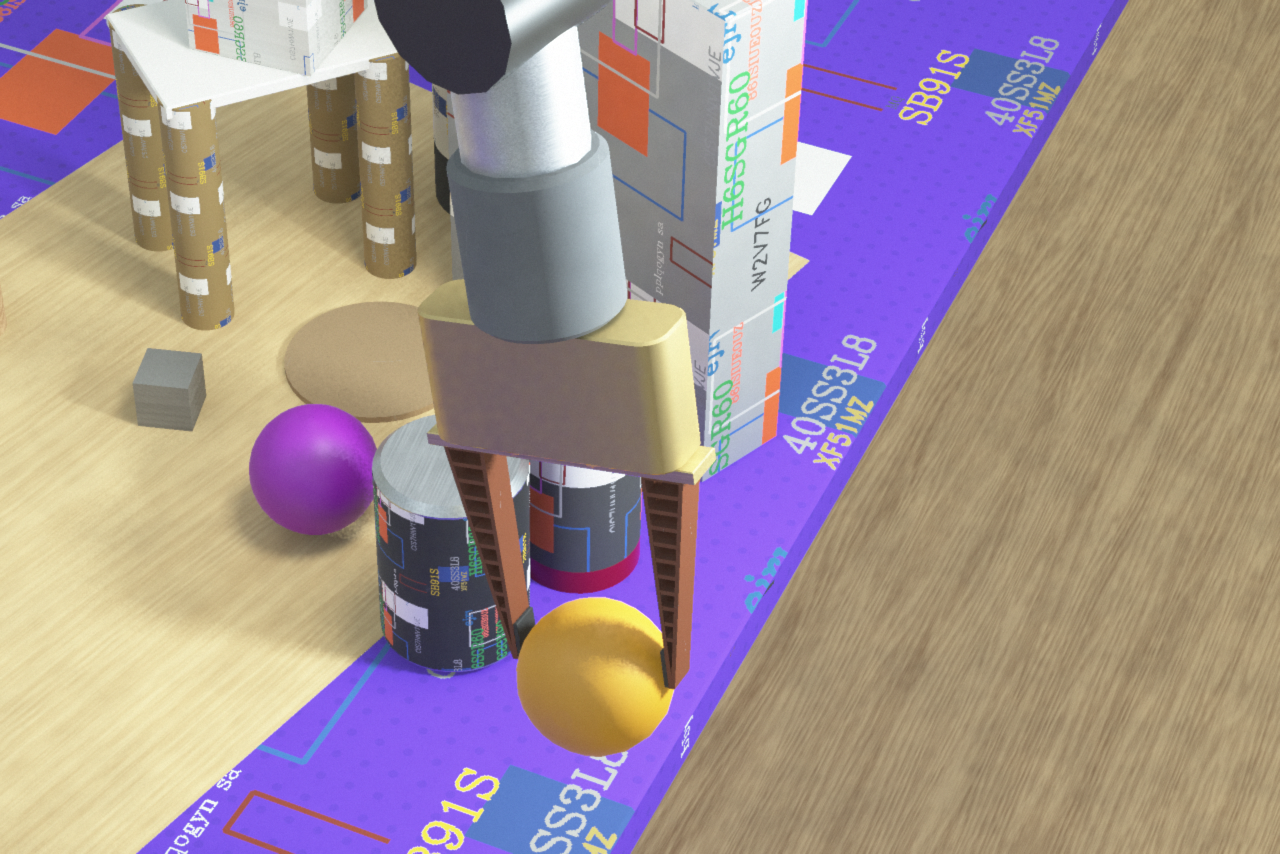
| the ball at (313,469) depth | 1.37m |
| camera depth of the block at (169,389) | 1.46m |
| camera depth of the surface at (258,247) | 1.60m |
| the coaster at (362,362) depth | 1.52m |
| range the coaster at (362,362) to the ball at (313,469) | 0.16m |
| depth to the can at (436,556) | 1.29m |
